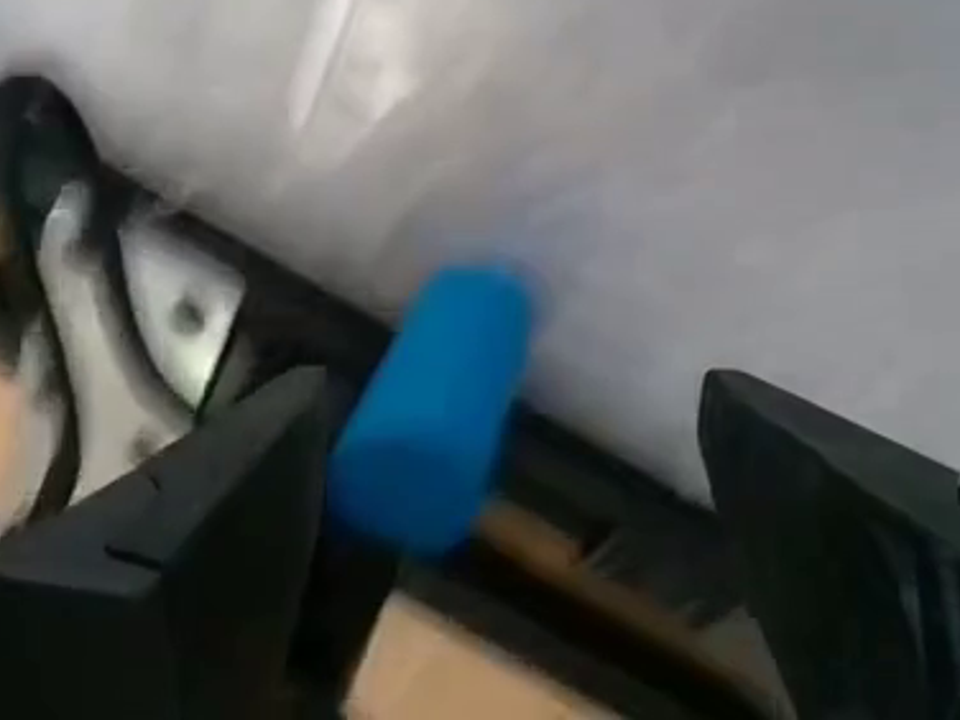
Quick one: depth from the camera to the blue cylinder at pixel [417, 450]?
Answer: Roughly 0.155 meters
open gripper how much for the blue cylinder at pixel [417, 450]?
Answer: Roughly 0.028 meters
